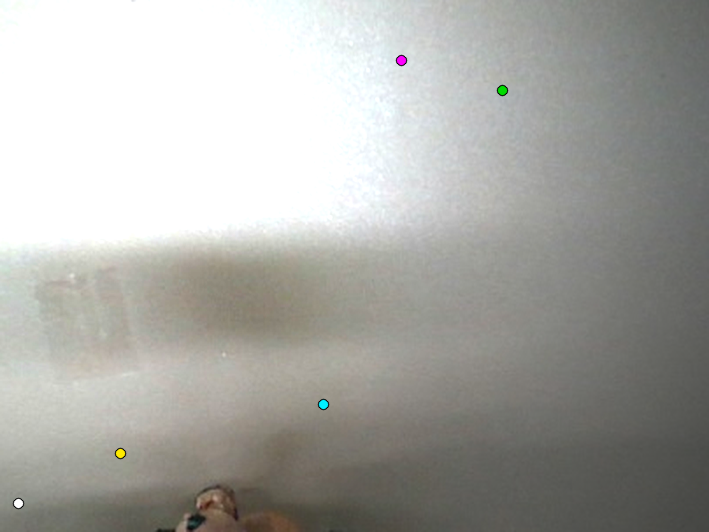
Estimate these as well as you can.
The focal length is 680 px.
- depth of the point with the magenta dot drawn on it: 17.8 cm.
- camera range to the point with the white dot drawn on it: 17.9 cm.
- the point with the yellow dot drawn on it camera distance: 18.1 cm.
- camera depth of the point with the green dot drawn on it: 18.3 cm.
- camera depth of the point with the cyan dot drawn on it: 18.8 cm.
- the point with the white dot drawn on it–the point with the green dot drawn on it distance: 17.3 cm.
